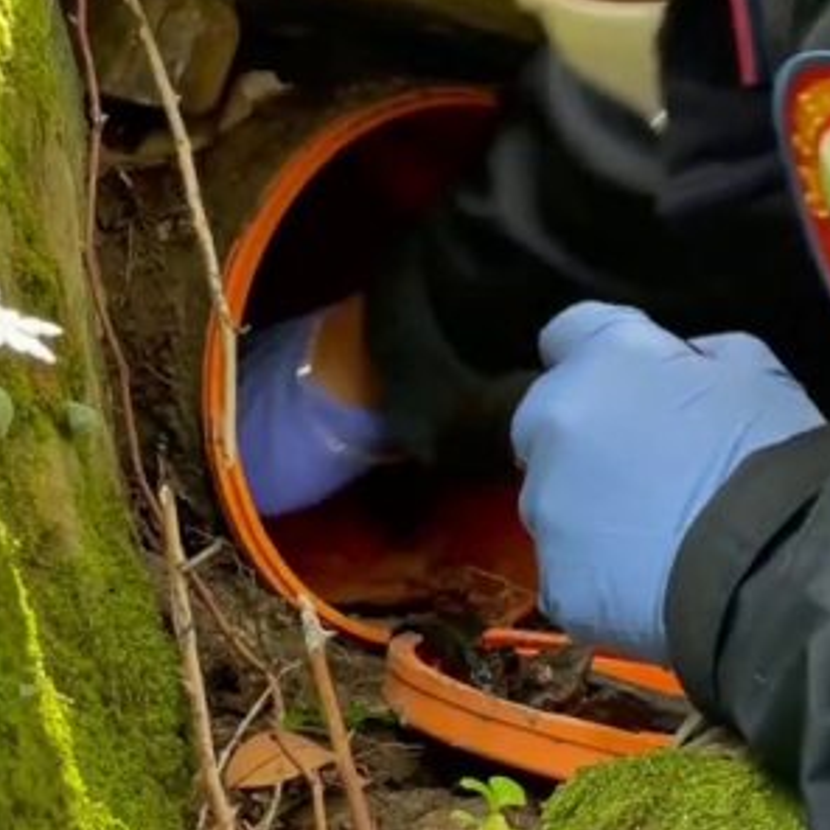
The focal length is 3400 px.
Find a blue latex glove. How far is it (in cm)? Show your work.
Pixel: (635, 458)
Opposite edges: (565, 629), (682, 340)
Apparent span = √((682 − 565)² + (629 − 340)²) = 312 px
True span ≈ 13.2 cm
Distance = focal length × true span / apparent span = 3400 × 13.2 / 312 = 143.8 cm
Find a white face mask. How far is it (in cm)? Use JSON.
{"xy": [562, 9], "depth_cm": 127.5}
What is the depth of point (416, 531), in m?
1.936
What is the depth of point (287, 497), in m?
1.860
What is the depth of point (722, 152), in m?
1.208
